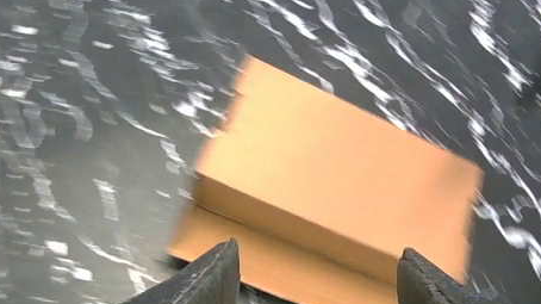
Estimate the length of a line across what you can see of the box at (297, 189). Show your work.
True size ≈ 18.3 cm
Edge pixels: (201, 152), (469, 257)
Size in the image = √((469 - 201)² + (257 - 152)²) = 288 px
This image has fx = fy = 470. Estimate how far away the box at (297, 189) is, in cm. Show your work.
Depth = focal length × true size / size in the image = 470 × 18.3 / 288 = 29.9 cm
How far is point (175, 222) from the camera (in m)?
0.304
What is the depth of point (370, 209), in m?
0.296
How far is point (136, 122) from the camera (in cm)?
31.8
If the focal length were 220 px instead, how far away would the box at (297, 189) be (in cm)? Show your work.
Depth = focal length × true size / size in the image = 220 × 18.3 / 288 = 14.0 cm
